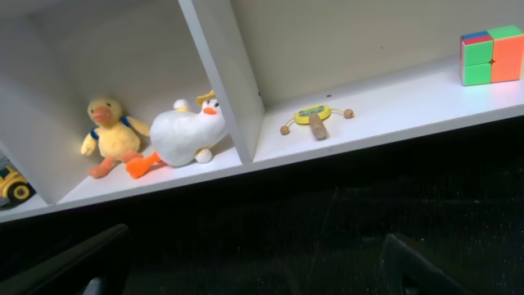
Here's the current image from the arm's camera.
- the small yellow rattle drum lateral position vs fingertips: Right 7 cm.
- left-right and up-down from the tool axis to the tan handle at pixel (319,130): Right 7 cm, then down 6 cm.
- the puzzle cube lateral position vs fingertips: Right 25 cm.
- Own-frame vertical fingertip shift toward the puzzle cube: Up.
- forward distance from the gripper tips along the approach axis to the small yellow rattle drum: 28 cm.
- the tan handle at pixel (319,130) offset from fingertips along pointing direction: 23 cm.
